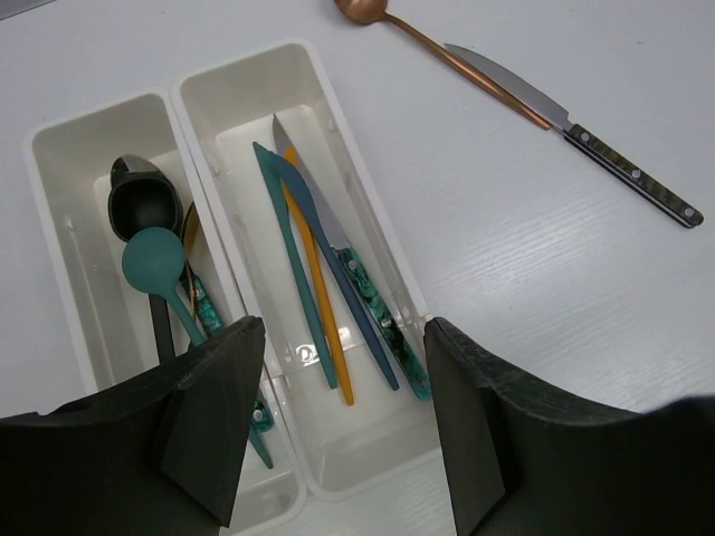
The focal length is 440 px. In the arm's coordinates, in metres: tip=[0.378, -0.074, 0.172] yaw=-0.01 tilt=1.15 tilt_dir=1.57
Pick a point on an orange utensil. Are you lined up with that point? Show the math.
Orange utensil: pixel (329, 318)
Where the gripper would land if lowered straight down: (359, 355)
Error right in the image ≈ -0.019 m
Error up in the image ≈ 0.024 m
Image right, in the arm's axes = (cos(yaw), sin(yaw)) = (cos(-0.01), sin(-0.01)) = (1.000, -0.010)
Image up, in the arm's axes = (-sin(yaw), cos(yaw)) = (0.010, 1.000)
Move = error right × image right + error up × image up = -0.019 × (1.000, -0.010) + 0.024 × (0.010, 1.000) = (-0.019, 0.024) m
Goal = tip + move = (0.378, -0.074) + (-0.019, 0.024) = (0.359, -0.050) m
Distance to move = √((-0.019)² + 0.024²) = 0.031 m
Lined up (within 0.02 m)? 0.031 ≥ 0.02, so no
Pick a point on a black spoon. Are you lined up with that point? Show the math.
Black spoon: pixel (142, 201)
Where the gripper would land if lowered straight down: (359, 355)
Error right in the image ≈ -0.145 m
Error up in the image ≈ 0.101 m
Image right, in the arm's axes = (cos(yaw), sin(yaw)) = (cos(-0.01), sin(-0.01)) = (1.000, -0.010)
Image up, in the arm's axes = (-sin(yaw), cos(yaw)) = (0.010, 1.000)
Move = error right × image right + error up × image up = -0.145 × (1.000, -0.010) + 0.101 × (0.010, 1.000) = (-0.144, 0.102) m
Goal = tip + move = (0.378, -0.074) + (-0.144, 0.102) = (0.234, 0.028) m
Distance to move = √((-0.144)² + 0.102²) = 0.176 m
Lined up (within 0.02 m)? 0.176 ≥ 0.02, so no
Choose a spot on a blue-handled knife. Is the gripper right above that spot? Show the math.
Blue-handled knife: pixel (348, 284)
Where the gripper would land if lowered straight down: (359, 355)
Error right in the image ≈ -0.006 m
Error up in the image ≈ 0.047 m
Image right, in the arm's axes = (cos(yaw), sin(yaw)) = (cos(-0.01), sin(-0.01)) = (1.000, -0.010)
Image up, in the arm's axes = (-sin(yaw), cos(yaw)) = (0.010, 1.000)
Move = error right × image right + error up × image up = -0.006 × (1.000, -0.010) + 0.047 × (0.010, 1.000) = (-0.006, 0.047) m
Goal = tip + move = (0.378, -0.074) + (-0.006, 0.047) = (0.372, -0.027) m
Distance to move = √((-0.006)² + 0.047²) = 0.047 m
Lined up (within 0.02 m)? 0.047 ≥ 0.02, so no
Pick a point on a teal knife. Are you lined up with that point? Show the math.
Teal knife: pixel (295, 261)
Where the gripper would land if lowered straight down: (359, 355)
Error right in the image ≈ -0.044 m
Error up in the image ≈ 0.064 m
Image right, in the arm's axes = (cos(yaw), sin(yaw)) = (cos(-0.01), sin(-0.01)) = (1.000, -0.010)
Image up, in the arm's axes = (-sin(yaw), cos(yaw)) = (0.010, 1.000)
Move = error right × image right + error up × image up = -0.044 × (1.000, -0.010) + 0.064 × (0.010, 1.000) = (-0.043, 0.064) m
Goal = tip + move = (0.378, -0.074) + (-0.043, 0.064) = (0.335, -0.010) m
Distance to move = √((-0.043)² + 0.064²) = 0.077 m
Lined up (within 0.02 m)? 0.077 ≥ 0.02, so no
